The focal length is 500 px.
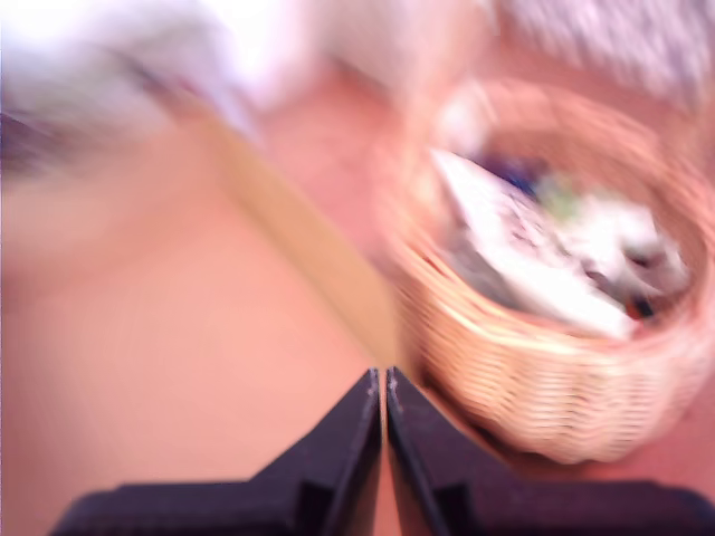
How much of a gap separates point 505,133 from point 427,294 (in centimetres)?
16.4

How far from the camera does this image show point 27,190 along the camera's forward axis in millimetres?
309

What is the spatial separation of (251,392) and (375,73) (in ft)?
1.388

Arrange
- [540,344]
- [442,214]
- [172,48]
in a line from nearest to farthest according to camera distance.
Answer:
[540,344], [442,214], [172,48]

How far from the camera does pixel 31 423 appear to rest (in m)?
0.263

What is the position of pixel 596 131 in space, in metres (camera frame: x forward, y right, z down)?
(0.322, 0.146, -0.091)

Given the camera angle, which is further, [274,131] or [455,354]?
[274,131]

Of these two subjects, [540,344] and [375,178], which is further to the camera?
[375,178]

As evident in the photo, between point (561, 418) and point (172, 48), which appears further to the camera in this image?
point (172, 48)

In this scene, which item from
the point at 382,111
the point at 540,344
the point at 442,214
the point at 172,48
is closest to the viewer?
the point at 540,344

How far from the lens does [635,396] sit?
0.251m

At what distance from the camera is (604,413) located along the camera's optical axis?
0.845ft

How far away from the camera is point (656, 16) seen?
54.6 centimetres

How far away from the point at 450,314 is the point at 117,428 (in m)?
0.179

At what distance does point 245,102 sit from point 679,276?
1.566 feet

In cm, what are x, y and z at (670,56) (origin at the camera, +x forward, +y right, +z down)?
(55.2, 33.3, -23.8)

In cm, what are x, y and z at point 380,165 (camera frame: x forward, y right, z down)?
(48.9, 1.5, -10.5)

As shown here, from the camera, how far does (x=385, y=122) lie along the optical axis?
0.532m

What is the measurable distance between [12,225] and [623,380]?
0.355 metres

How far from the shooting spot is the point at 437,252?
25.5cm

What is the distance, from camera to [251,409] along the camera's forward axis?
0.265 metres

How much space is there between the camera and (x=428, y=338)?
0.277m

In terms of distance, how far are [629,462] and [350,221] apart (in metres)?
0.272
